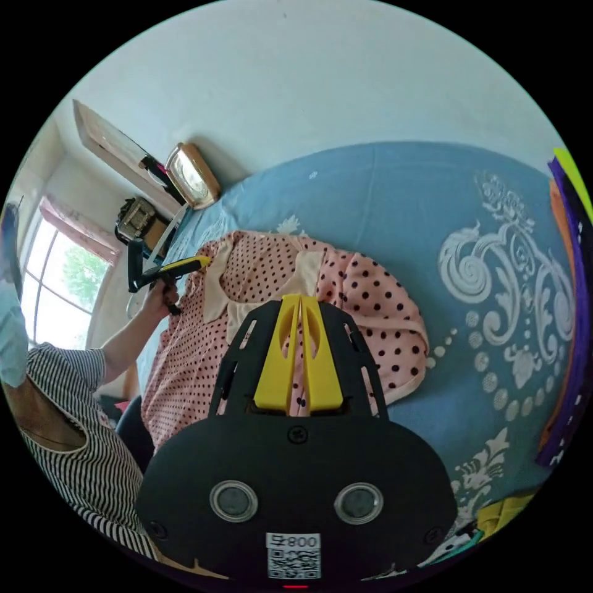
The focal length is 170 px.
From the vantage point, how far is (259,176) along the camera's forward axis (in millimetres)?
627

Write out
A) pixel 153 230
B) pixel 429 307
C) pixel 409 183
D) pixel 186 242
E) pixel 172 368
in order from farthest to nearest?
pixel 153 230 → pixel 186 242 → pixel 172 368 → pixel 409 183 → pixel 429 307

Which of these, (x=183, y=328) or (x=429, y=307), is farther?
(x=183, y=328)

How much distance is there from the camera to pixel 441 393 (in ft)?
0.44

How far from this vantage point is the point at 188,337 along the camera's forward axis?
42.3 centimetres

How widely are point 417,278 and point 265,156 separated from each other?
767 mm

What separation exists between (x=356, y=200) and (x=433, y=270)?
0.658ft

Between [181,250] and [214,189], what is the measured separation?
39.6 cm

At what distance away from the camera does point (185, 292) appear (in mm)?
535

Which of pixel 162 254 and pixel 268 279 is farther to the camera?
pixel 162 254

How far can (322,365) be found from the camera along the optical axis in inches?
2.87

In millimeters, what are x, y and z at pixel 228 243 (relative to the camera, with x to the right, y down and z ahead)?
(-204, -168, 465)

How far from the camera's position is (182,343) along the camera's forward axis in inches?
17.12

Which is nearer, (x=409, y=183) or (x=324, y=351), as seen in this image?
(x=324, y=351)

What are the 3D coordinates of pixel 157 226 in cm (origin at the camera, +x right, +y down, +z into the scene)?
(-224.3, -118.2, 205.8)

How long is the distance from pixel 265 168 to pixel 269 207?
0.39 m

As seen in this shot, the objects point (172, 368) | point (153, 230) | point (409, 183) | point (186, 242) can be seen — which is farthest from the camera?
point (153, 230)

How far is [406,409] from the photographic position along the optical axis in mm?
148

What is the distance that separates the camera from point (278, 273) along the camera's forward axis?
0.33 meters

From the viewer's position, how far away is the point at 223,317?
37.0cm

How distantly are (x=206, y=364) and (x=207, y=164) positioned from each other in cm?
104.6

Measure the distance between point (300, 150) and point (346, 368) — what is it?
2.380 feet

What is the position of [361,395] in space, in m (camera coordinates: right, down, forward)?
(0.025, 0.038, 0.061)
